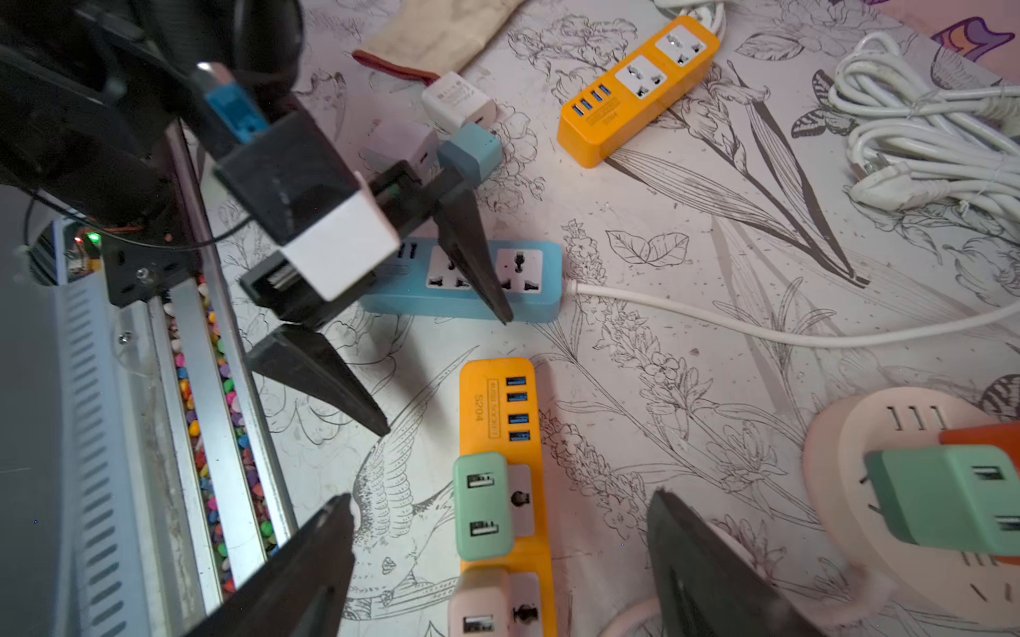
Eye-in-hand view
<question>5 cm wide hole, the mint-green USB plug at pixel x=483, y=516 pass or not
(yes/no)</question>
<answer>Yes.</answer>
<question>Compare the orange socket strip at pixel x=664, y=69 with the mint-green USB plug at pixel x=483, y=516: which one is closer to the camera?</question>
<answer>The mint-green USB plug.</answer>
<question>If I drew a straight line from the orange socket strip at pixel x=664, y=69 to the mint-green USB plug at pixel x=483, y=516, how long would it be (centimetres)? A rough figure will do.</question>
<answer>36 cm.</answer>
